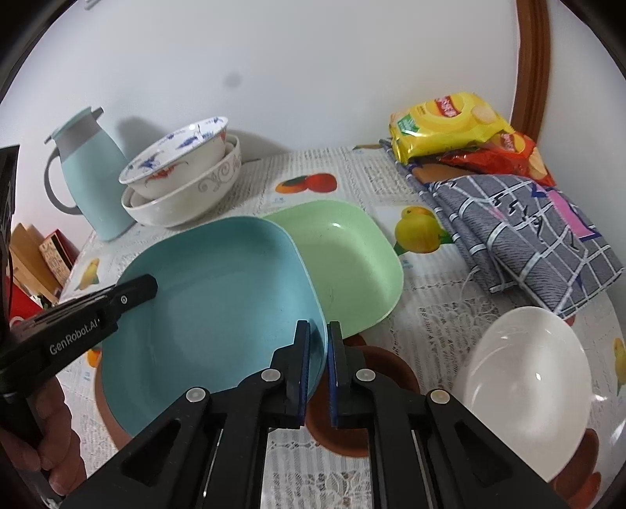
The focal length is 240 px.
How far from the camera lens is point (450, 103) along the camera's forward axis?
0.819 ft

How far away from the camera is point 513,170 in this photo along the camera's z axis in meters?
0.244

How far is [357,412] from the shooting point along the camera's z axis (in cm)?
6.4

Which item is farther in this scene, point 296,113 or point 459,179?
point 296,113

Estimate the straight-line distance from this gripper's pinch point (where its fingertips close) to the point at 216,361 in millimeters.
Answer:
68

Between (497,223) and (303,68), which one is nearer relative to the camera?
(497,223)

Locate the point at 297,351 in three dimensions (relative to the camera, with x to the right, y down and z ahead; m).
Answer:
(-0.008, 0.034, 0.093)

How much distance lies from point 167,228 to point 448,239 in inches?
14.45

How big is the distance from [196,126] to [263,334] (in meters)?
0.367

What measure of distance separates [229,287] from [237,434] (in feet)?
0.393

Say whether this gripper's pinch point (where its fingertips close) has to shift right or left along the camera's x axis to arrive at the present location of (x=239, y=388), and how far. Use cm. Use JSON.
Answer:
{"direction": "left", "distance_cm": 2.6}

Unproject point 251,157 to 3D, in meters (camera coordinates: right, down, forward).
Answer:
(-0.121, -0.201, 0.397)

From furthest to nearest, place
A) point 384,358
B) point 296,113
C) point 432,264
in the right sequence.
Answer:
point 296,113 → point 432,264 → point 384,358

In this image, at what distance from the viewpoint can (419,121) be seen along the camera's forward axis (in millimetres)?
270

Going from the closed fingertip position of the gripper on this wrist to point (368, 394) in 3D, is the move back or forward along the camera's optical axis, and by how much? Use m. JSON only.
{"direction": "back", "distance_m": 0.059}

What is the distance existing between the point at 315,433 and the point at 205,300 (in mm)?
114

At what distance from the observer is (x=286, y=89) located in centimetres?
31.2

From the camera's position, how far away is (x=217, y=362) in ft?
0.439

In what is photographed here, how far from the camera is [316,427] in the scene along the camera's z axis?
0.119 meters

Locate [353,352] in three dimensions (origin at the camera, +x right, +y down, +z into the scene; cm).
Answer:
(1.5, 3.5, 9.4)

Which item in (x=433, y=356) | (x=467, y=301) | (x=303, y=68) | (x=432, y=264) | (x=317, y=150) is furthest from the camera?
(x=317, y=150)

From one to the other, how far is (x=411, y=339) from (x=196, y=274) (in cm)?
17.0

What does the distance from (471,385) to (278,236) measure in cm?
14.5

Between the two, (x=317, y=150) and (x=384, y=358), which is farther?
(x=317, y=150)

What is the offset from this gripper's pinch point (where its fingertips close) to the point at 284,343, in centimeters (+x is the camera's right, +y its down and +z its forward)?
(-2.0, 0.7, 0.3)

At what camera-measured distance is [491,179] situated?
0.217m

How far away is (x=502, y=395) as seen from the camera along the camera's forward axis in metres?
0.128
